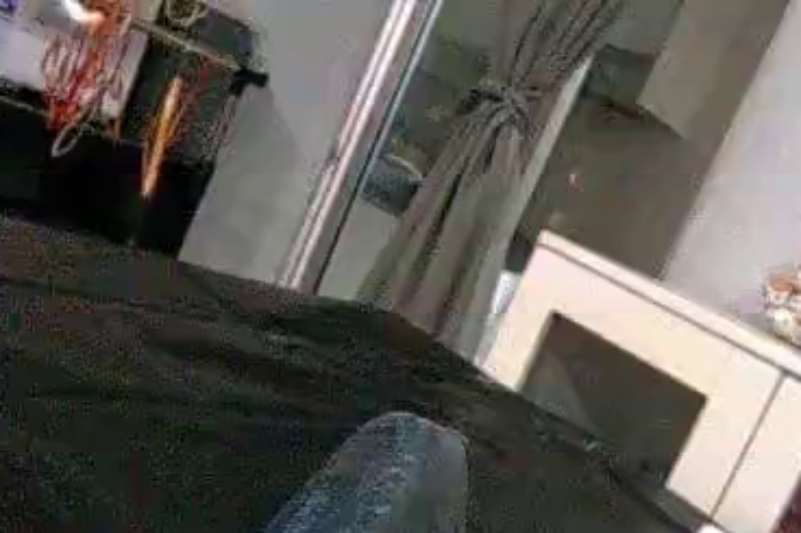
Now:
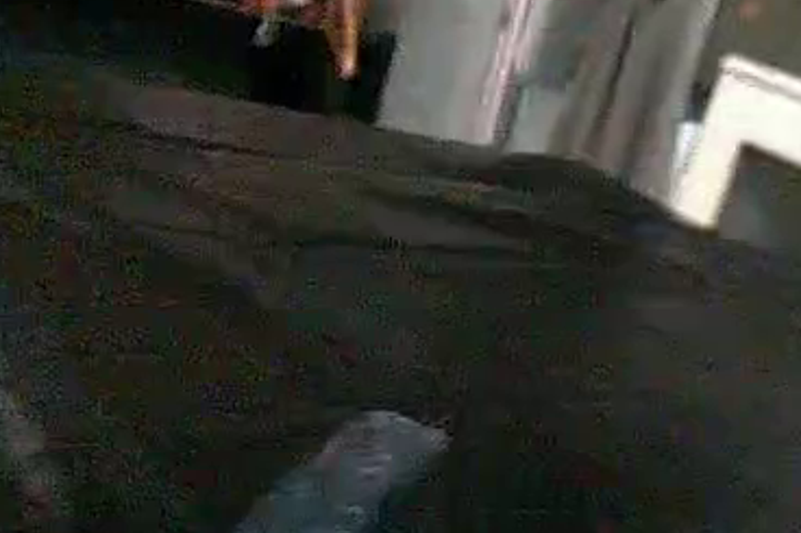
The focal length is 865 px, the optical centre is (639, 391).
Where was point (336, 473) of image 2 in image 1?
on the gripper
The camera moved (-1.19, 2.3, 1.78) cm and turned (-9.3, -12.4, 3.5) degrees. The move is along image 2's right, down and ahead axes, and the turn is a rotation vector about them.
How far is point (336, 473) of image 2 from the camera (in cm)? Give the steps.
In image 1: it moves with the camera, so can't triangulate
Depth by eye ≈ 8.3 cm
